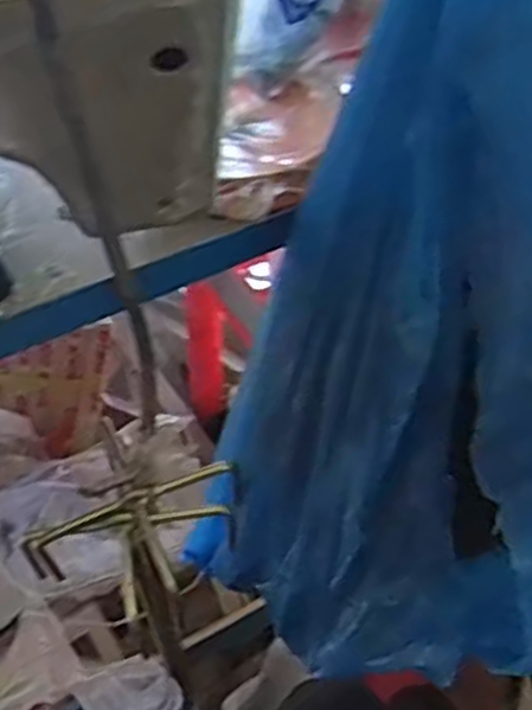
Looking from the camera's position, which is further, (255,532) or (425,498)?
(255,532)

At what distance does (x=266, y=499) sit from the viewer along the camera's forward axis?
0.509m

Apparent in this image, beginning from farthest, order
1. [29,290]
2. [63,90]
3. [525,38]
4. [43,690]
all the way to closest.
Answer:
[43,690] → [29,290] → [525,38] → [63,90]

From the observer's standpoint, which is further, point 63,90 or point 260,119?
point 260,119

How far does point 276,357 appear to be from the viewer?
18.78 inches

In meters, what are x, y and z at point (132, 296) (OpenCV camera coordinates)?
(-0.065, -0.028, 0.436)

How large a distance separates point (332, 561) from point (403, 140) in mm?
229

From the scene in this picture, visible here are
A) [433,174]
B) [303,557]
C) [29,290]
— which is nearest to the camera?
[433,174]

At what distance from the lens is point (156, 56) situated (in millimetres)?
360

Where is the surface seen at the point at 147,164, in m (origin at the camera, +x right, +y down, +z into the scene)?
(-0.051, -0.081, 0.391)

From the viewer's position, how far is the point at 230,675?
1.012 m

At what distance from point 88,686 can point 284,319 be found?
40.8cm

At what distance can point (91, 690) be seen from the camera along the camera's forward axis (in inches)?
28.05

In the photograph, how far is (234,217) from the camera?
0.454 m

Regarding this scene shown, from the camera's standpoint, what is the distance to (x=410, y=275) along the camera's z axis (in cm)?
41.9

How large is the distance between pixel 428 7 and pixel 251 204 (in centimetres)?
12.2

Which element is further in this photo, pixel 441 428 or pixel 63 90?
pixel 441 428

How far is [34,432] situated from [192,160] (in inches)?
27.90

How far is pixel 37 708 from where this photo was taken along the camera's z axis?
0.708 meters

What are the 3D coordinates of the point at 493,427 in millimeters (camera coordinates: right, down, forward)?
(102, 33, 411)

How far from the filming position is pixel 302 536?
1.653 feet

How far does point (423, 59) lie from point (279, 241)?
124 millimetres

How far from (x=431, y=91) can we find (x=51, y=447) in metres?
0.756
